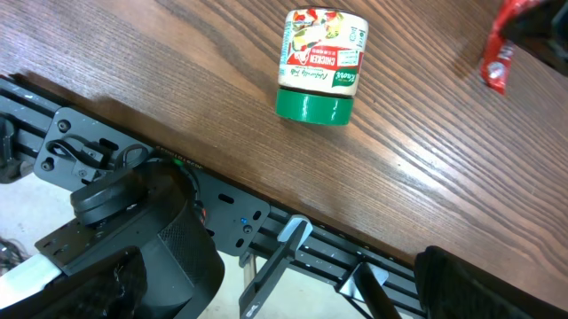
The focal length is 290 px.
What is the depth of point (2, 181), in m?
0.24
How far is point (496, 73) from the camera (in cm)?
29.8
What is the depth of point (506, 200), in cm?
36.4
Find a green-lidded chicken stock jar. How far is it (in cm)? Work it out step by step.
Location: (326, 31)
Edges: (280, 59), (359, 71)
Apparent size = √((359 − 280)² + (71 − 59)²) = 80 px
True size ≈ 6.2 cm
Depth = focal length × true size / apparent size = 290 × 6.2 / 80 = 22.5 cm
